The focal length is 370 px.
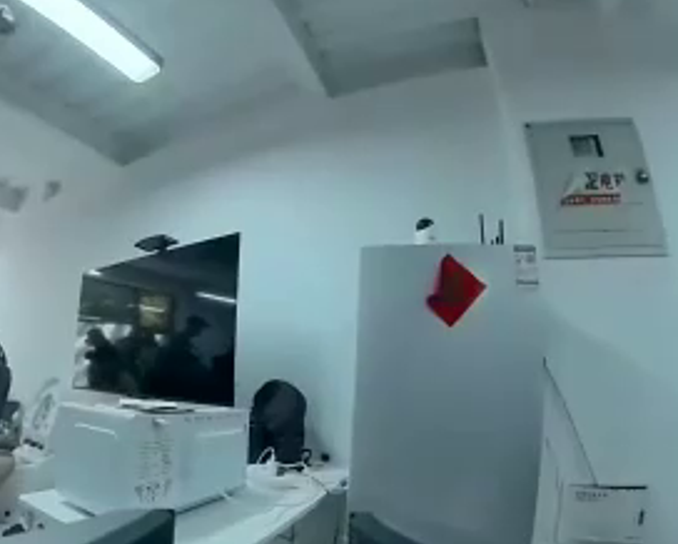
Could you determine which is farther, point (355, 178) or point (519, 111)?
point (355, 178)

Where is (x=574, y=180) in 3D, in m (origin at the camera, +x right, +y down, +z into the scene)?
(0.891, -0.356, 1.361)

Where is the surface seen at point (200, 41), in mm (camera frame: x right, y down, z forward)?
(-718, -1326, 1891)

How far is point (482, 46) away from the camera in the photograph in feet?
6.299

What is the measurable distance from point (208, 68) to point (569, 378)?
238.2 cm

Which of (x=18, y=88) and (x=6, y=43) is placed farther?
(x=18, y=88)

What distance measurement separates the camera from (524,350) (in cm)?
97.2

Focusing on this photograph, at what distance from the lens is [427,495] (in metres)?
0.897

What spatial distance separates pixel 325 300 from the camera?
1748 mm

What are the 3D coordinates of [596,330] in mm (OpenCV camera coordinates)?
(896, 174, 1206)

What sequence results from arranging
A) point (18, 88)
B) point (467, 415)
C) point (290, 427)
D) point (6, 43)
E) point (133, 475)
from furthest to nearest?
point (18, 88)
point (6, 43)
point (290, 427)
point (467, 415)
point (133, 475)

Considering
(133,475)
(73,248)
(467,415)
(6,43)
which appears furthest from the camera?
(73,248)

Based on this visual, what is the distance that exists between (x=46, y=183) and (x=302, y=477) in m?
3.686

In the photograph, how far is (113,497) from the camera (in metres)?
0.594

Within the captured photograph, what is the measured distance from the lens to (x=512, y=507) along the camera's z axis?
0.855 m

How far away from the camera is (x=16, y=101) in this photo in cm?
170.6

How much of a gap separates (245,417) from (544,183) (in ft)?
4.458

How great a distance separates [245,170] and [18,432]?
2.623m

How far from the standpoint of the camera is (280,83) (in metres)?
2.242

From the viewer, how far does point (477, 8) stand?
1.735m

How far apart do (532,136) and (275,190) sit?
124.9cm

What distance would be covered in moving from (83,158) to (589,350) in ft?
11.768

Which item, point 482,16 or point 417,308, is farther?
point 482,16
